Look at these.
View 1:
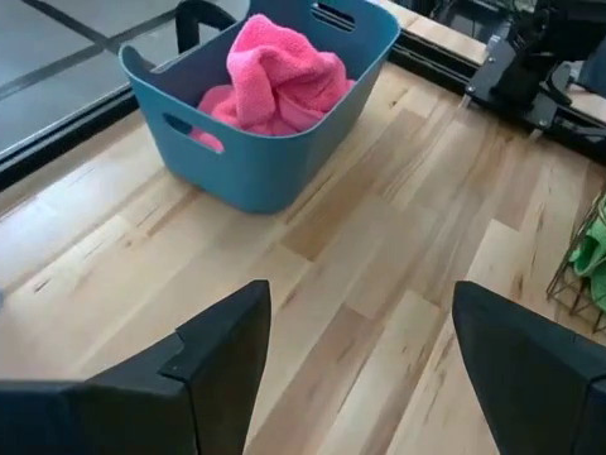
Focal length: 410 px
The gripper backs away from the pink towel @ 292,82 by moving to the right.
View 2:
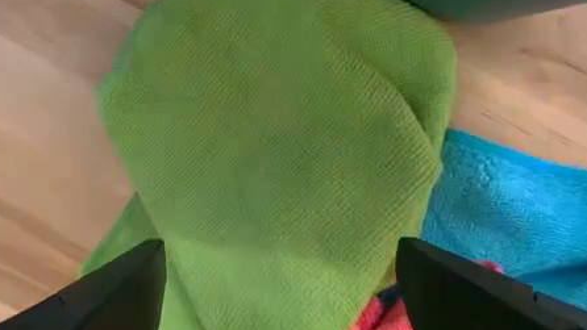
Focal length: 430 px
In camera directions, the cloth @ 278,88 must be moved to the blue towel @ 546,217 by 11.7 centimetres right, 5.3 centimetres down and 1.0 centimetres forward.
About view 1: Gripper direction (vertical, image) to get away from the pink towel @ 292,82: down.
